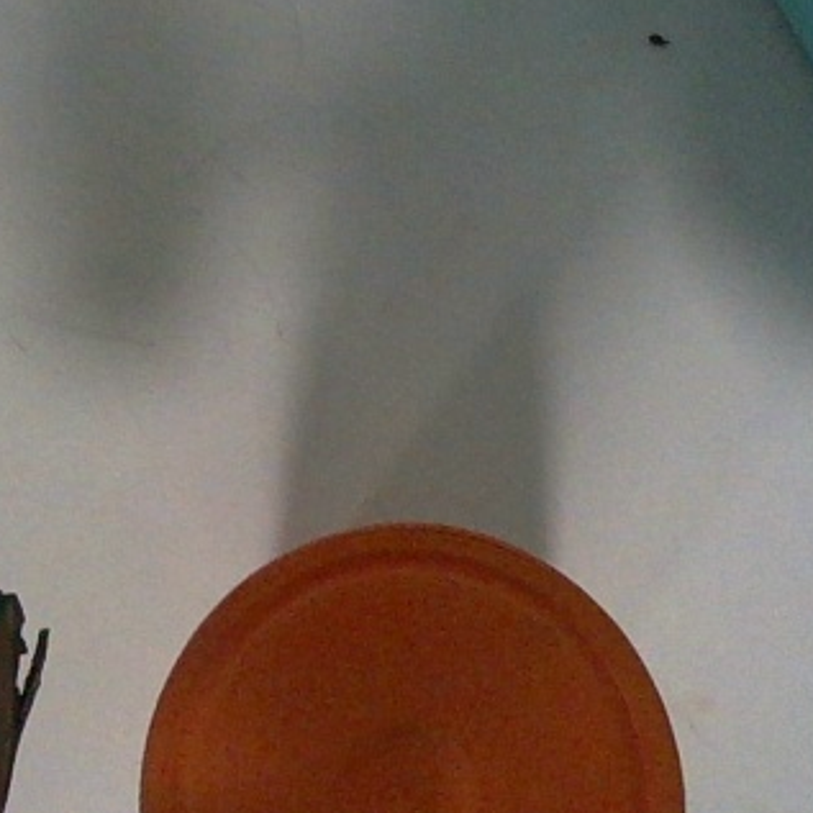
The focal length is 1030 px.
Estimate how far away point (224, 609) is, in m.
0.09
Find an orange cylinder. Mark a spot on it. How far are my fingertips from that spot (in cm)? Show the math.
Where the fingertips would meet: pixel (392, 600), depth ~ 10.0 cm
Orange cylinder: pixel (416, 760), depth ~ 8.4 cm
Ahead = object depth - fingertip depth = 8.4 - 10.0 = -1.6 cm
Right of the fingertips ~ 0.1 cm
Down from the fingertips ~ 1.0 cm
Distance = sqrt(ahead**2 + right**2 + down**2) = sqrt((-1.6)**2 + 0.1**2 + 1.0**2) = 1.9 cm
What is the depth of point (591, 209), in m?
0.18
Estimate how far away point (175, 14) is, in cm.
18.7
